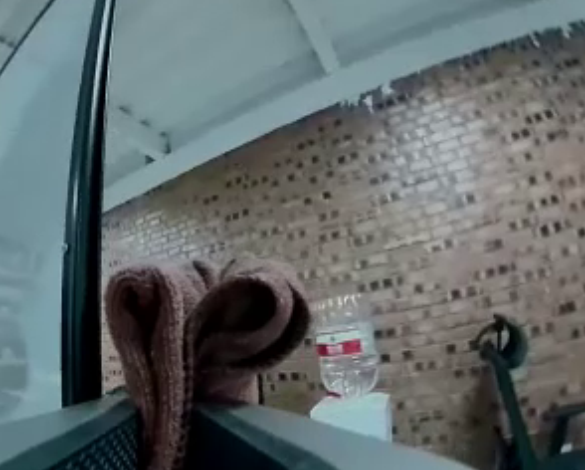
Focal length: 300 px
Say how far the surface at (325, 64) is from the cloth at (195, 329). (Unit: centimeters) 224.6 cm
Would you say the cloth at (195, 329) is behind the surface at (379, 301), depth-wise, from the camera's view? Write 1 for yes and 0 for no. 0
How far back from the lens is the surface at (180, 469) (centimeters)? 7.8 cm
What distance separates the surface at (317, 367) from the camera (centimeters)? 142.5 cm
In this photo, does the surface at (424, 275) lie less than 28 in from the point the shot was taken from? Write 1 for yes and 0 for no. 0
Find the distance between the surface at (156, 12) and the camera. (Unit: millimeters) 1435 mm
